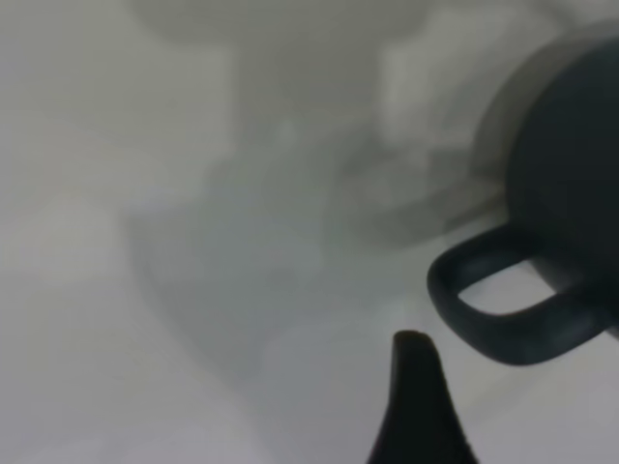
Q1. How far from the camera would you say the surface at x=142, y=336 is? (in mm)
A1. 235

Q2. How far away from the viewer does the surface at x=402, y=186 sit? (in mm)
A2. 221

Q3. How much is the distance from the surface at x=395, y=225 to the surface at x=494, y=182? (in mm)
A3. 40

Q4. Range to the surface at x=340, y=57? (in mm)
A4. 206

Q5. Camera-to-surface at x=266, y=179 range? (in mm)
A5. 218

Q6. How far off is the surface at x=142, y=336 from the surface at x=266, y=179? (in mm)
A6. 81

